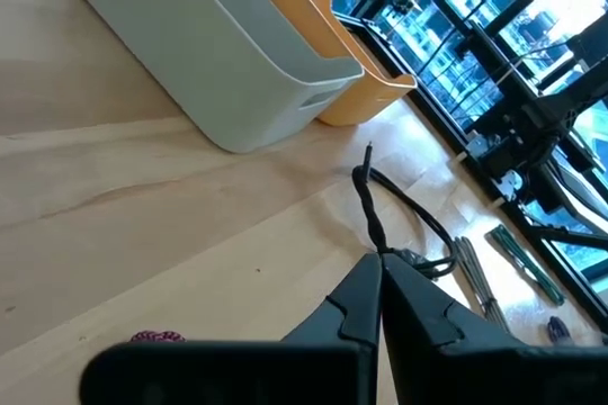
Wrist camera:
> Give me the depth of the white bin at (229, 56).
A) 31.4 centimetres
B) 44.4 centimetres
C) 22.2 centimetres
C)
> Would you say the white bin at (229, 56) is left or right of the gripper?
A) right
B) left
B)
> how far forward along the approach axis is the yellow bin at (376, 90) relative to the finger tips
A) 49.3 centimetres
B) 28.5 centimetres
B)
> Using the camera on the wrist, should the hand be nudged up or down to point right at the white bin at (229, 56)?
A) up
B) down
A)
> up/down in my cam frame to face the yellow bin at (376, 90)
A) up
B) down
A)
